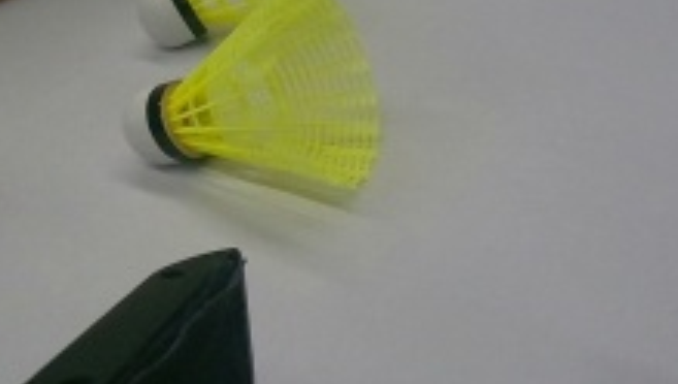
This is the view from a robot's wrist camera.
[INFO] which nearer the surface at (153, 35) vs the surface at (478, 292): surface at (478, 292)
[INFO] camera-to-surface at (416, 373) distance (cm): 15.9
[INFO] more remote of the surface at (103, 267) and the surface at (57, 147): surface at (57, 147)
